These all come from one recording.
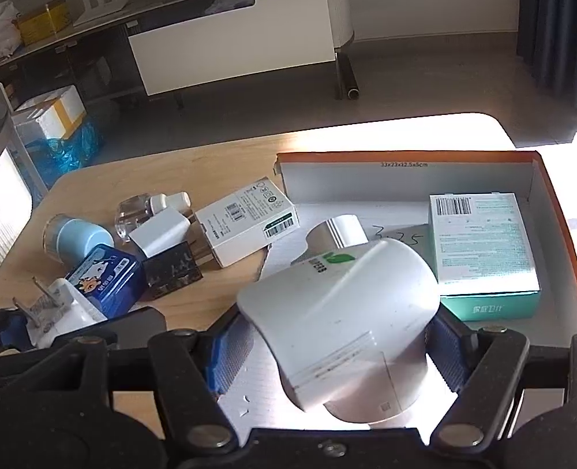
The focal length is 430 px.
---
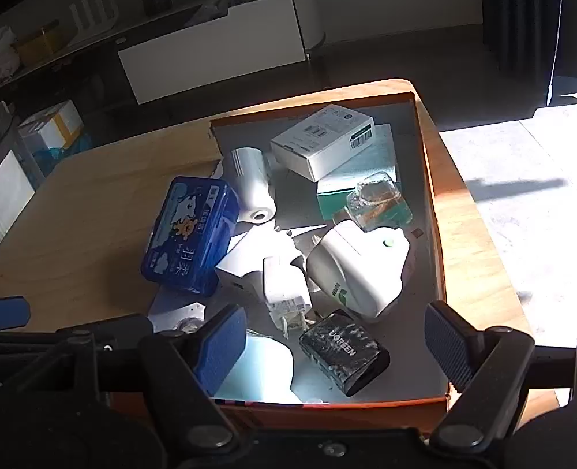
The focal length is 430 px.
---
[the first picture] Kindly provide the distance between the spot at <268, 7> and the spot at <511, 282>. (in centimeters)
104.6
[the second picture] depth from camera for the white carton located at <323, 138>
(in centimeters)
35.8
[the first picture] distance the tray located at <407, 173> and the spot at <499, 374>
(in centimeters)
29.2
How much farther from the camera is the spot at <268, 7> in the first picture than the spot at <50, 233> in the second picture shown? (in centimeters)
56.2
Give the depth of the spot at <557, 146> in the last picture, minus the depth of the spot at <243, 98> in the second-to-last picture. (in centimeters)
-53.9
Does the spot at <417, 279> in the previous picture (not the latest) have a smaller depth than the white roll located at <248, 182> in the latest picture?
Yes
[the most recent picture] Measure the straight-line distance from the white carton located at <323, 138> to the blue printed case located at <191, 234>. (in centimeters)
13.5
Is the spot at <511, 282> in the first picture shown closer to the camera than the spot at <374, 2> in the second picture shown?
Yes
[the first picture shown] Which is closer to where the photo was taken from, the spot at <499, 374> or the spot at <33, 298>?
spot at <499, 374>
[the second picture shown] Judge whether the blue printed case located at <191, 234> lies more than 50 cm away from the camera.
No
